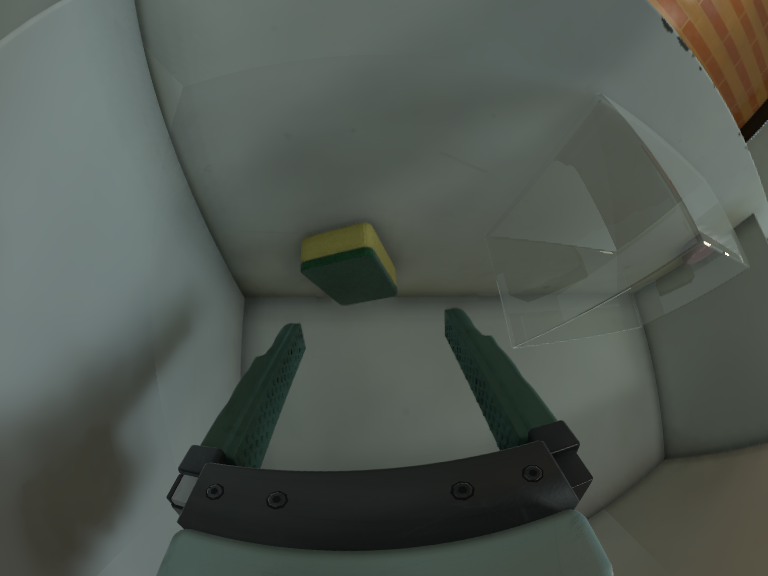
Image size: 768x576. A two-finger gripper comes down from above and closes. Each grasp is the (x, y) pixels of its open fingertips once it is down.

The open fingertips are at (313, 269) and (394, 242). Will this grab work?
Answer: Yes

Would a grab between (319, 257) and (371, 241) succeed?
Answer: No

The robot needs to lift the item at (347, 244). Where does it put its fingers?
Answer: [[298, 259], [394, 239]]

